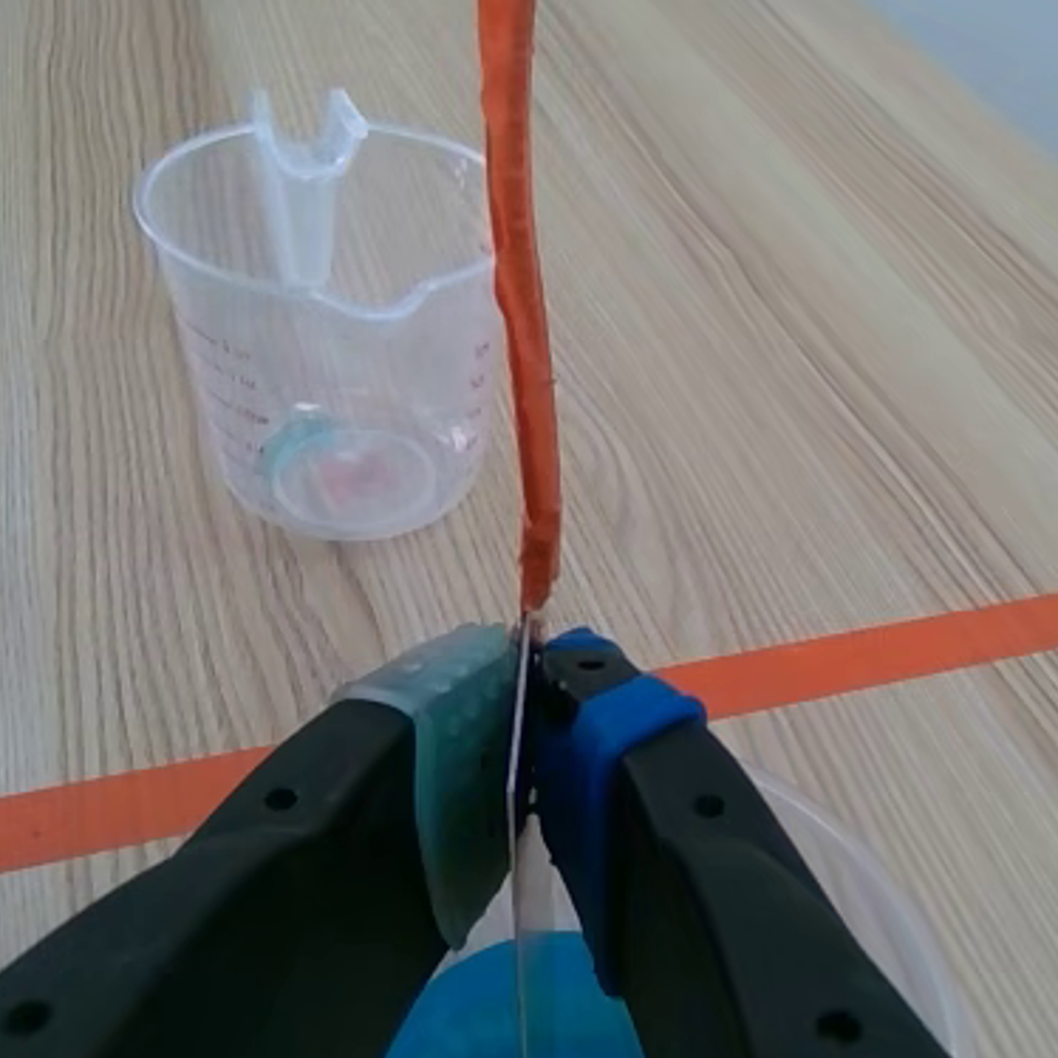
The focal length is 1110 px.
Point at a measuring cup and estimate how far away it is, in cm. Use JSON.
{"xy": [323, 261], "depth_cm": 32.6}
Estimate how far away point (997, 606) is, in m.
0.341
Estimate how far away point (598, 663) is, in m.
0.113
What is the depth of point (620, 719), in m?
0.102
